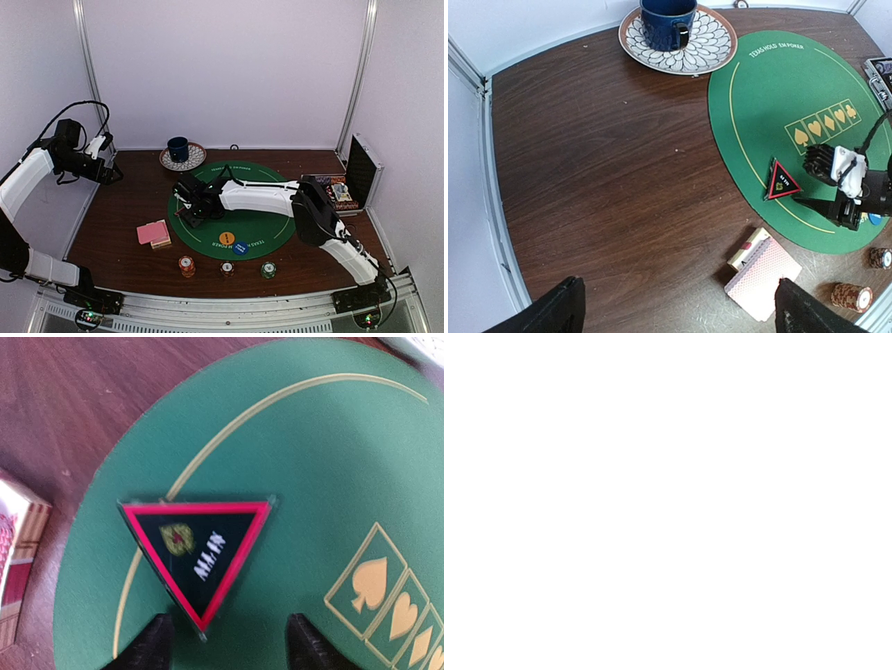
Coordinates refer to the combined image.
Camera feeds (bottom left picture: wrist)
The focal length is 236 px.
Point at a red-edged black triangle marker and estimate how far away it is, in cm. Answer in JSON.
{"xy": [198, 548], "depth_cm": 9.2}
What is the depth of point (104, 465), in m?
0.101
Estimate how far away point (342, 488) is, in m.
0.117
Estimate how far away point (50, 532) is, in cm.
9.5
